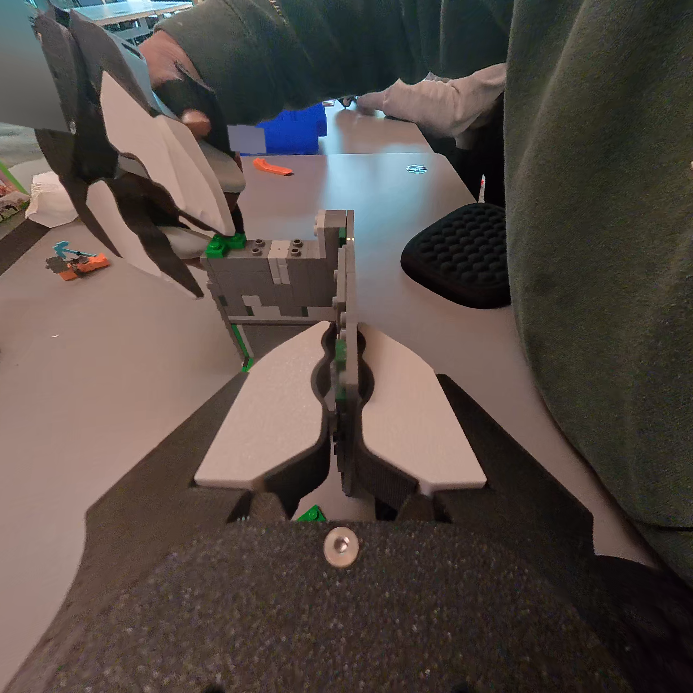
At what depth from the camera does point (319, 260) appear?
0.143m

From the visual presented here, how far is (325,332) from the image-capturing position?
0.377ft

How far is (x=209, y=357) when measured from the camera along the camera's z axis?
0.244 m

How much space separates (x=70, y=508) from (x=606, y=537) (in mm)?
311

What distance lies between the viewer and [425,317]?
0.274m

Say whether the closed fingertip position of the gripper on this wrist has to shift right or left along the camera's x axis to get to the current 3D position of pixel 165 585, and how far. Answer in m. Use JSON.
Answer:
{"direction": "left", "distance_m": 0.026}

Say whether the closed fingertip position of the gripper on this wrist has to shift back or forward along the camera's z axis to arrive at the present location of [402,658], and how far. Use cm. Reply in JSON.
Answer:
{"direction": "back", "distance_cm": 10.6}

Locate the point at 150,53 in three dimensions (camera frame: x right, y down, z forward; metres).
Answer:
(-0.118, -0.177, 0.175)

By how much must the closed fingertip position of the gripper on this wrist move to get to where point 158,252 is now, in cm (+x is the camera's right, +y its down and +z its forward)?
(-10.4, -4.4, 1.8)

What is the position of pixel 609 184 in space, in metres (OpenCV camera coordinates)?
(0.151, -0.093, 0.167)

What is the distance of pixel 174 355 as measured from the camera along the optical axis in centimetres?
24.5

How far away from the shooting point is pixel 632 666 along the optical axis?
42mm

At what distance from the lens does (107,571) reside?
49 mm

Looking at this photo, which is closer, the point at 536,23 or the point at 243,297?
the point at 243,297

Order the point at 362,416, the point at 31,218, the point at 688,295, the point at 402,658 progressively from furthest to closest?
the point at 31,218, the point at 688,295, the point at 362,416, the point at 402,658

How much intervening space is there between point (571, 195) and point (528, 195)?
0.029m

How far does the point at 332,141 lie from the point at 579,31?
52.4cm

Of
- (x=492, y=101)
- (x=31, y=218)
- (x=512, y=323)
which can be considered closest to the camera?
(x=512, y=323)

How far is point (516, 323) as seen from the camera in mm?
247

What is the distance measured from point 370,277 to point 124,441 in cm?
25.2

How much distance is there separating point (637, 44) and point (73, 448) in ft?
1.285

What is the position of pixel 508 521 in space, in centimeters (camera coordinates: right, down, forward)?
(3.2, 3.4, 5.7)

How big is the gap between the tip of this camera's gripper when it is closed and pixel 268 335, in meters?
0.065

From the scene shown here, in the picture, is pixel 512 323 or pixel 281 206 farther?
pixel 281 206

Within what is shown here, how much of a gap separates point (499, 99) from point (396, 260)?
67.1cm

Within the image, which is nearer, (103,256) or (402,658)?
(402,658)

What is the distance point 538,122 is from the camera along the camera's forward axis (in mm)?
185
